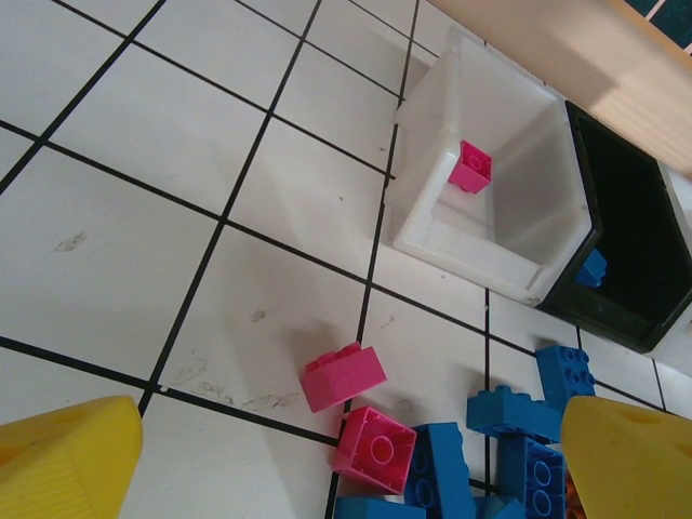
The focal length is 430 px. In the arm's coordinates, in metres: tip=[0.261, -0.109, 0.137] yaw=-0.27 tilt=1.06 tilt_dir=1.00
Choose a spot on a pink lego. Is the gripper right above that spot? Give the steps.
Pink lego: at (373, 454)
Where the gripper would land: (210, 462)
Gap right in the image ≈ 0.072 m
Gap up in the image ≈ 0.005 m
Image right, in the arm's axes = (cos(yaw), sin(yaw)) = (cos(-0.27), sin(-0.27)) = (0.964, -0.267)
Image up, in the arm's axes = (-sin(yaw), cos(yaw)) = (0.267, 0.964)
Move = gap right · image right + gap up · image up = 0.072 · (0.964, -0.267) + 0.005 · (0.267, 0.964) = (0.071, -0.014) m
Goal = tip + move = (0.261, -0.109) + (0.071, -0.014) = (0.332, -0.123) m
Length of the move = √(0.071² + (-0.014)²) = 0.072 m
Lined up (within 0.02 m)? 0.072 ≥ 0.02, so no
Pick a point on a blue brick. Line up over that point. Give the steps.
Blue brick: at (438, 489)
Where the gripper would land: (210, 462)
Gap right in the image ≈ 0.103 m
Gap up in the image ≈ -0.009 m
Image right, in the arm's axes = (cos(yaw), sin(yaw)) = (cos(-0.27), sin(-0.27)) = (0.964, -0.267)
Image up, in the arm's axes = (-sin(yaw), cos(yaw)) = (0.267, 0.964)
Move = gap right · image right + gap up · image up = 0.103 · (0.964, -0.267) + (-0.009) · (0.267, 0.964) = (0.097, -0.036) m
Goal = tip + move = (0.261, -0.109) + (0.097, -0.036) = (0.358, -0.145) m
Length of the move = √(0.097² + (-0.036)²) = 0.103 m
Already lined up (within 0.02 m)? 0.103 ≥ 0.02, so no
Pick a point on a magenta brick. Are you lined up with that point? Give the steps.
Magenta brick: at (469, 175)
Where the gripper would land: (210, 462)
Gap right in the image ≈ 0.167 m
Gap up in the image ≈ 0.218 m
Image right, in the arm's axes = (cos(yaw), sin(yaw)) = (cos(-0.27), sin(-0.27)) = (0.964, -0.267)
Image up, in the arm's axes = (-sin(yaw), cos(yaw)) = (0.267, 0.964)
Move = gap right · image right + gap up · image up = 0.167 · (0.964, -0.267) + 0.218 · (0.267, 0.964) = (0.219, 0.166) m
Goal = tip + move = (0.261, -0.109) + (0.219, 0.166) = (0.480, 0.057) m
Length of the move = √(0.219² + 0.166²) = 0.275 m
Lined up (within 0.02 m)? 0.275 ≥ 0.02, so no
